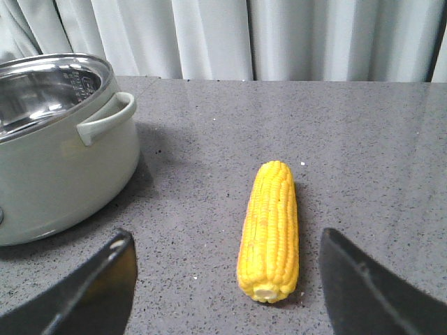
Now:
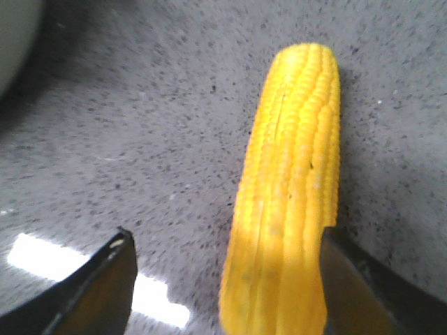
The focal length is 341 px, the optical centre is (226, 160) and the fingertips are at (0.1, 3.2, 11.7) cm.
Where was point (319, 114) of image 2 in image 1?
[281, 183]
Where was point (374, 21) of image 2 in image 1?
[312, 163]
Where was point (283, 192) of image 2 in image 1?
[266, 209]
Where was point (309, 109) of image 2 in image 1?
[276, 180]
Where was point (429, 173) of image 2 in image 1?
[354, 223]
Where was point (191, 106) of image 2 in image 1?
[215, 203]
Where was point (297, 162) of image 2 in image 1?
[272, 198]
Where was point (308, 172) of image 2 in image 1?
[278, 202]
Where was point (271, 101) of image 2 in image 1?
[257, 182]
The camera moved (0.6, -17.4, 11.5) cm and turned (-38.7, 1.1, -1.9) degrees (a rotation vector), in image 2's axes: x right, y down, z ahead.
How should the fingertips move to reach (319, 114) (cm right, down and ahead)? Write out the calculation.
In image 1: (281, 183)
Lens distortion: small
Without the rotation = (281, 183) rotated by (38.7, -1.1, 1.9) degrees = (289, -75)
Disparity in y = -75 - 114 = -189 px
Pixels from centre = -75 - 160 = -235 px
Depth = (focal length × move down - pixels from centre × move ahead) / disparity = (341 × (-17.4) - (-235) × 11.5) / (-189) = (-5933.4 - (-2702.5)) / (-189) = -3230.9 / (-189) = 17.1 cm
Right of the camera = (x - centre x) × depth / focal length = (319 - 226) × 17.1 / 341 = 4.7 cm
Down from the camera = (y - centre y) × depth / focal length = (114 - 160) × 17.1 / 341 = -2.3 cm
From the fingertips = (right, down, depth) - fingertips = (4.7, -2.3, 17.1) - (0.1, 3.2, 11.7) = (4.6, -5.5, 5.4) cm
Between the fingers? no
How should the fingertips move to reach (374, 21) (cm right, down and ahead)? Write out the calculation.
In image 1: (312, 163)
Lens distortion: small
Without the rotation = (312, 163) rotated by (38.7, -1.1, 1.9) degrees = (331, -103)
Disparity in y = -103 - 21 = -124 px
Pixels from centre = -103 - 160 = -263 px
Depth = (focal length × move down - pixels from centre × move ahead) / disparity = (341 × (-17.4) - (-263) × 11.5) / (-124) = (-5933.4 - (-3024.5)) / (-124) = -2908.9 / (-124) = 23.5 cm
Right of the camera ≈ 10.1 cm
Down from the camera ≈ -9.4 cm
From the fingertips = (right, down, depth) - fingertips = (10.1, -9.4, 23.5) - (0.1, 3.2, 11.7) = (10.0, -12.6, 11.8) cm
Between the fingers? no
